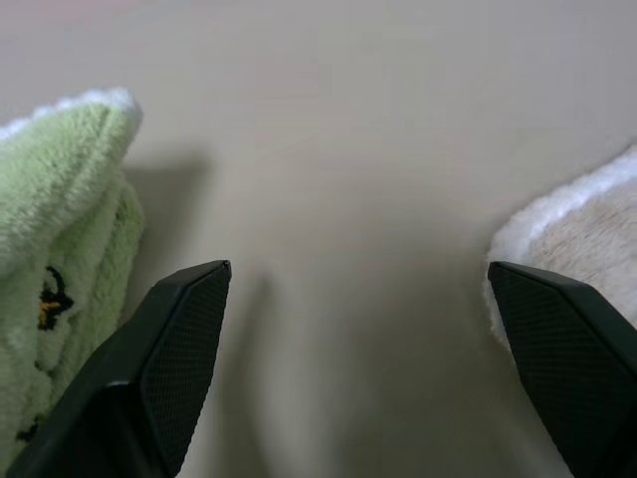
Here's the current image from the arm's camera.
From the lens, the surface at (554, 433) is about 8 cm away.
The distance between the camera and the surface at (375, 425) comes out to 10 cm.
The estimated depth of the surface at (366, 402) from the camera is 11 cm.
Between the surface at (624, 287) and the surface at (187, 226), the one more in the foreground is the surface at (624, 287).
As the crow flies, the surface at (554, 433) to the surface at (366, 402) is 4 cm.
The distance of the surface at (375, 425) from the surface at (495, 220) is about 7 cm.
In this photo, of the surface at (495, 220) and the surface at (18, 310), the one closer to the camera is the surface at (18, 310).
